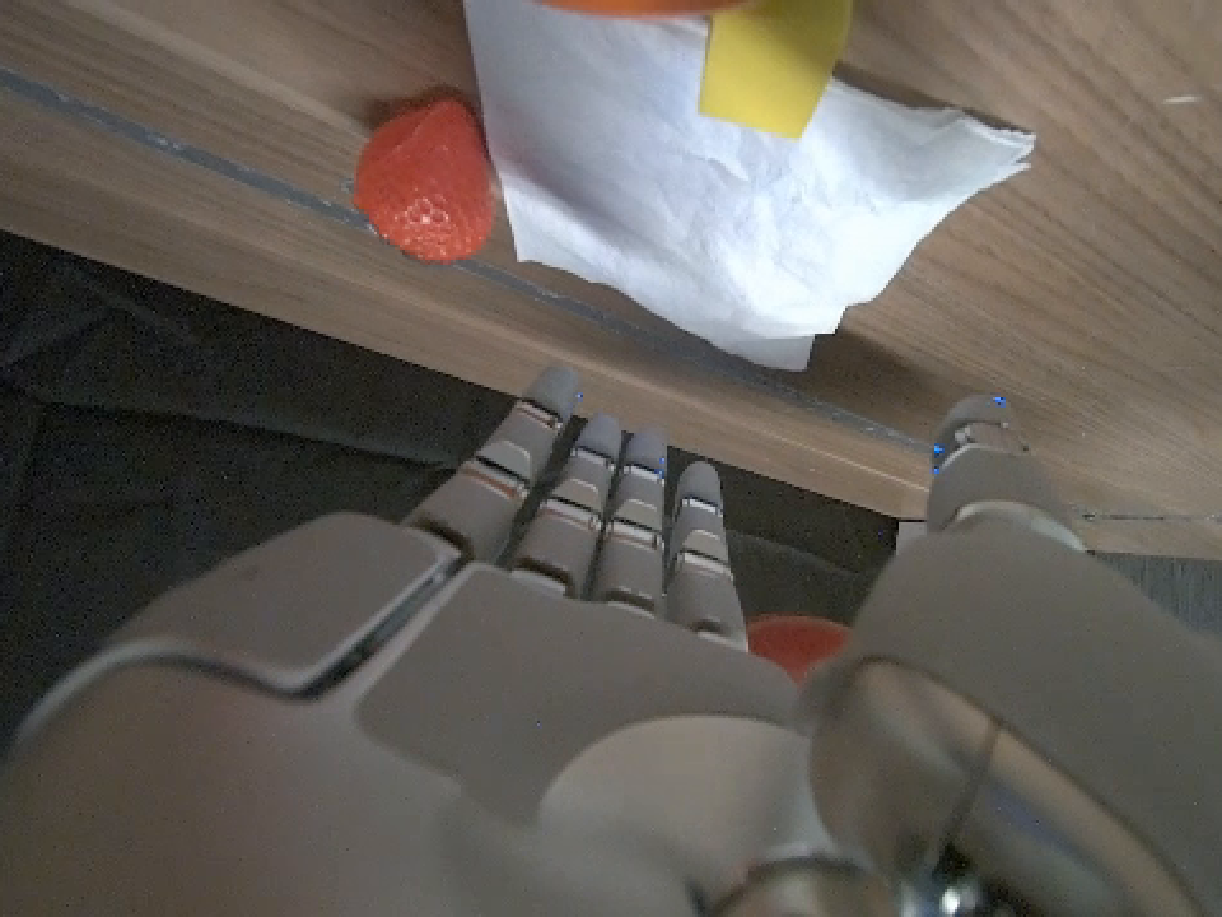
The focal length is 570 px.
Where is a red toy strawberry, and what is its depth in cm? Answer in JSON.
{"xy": [428, 184], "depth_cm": 17.7}
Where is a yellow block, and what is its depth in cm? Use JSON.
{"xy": [772, 59], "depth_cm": 11.3}
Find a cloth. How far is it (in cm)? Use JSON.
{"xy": [716, 189], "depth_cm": 18.8}
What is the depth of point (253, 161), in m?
0.237
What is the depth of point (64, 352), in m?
0.413
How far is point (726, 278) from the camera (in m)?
0.240
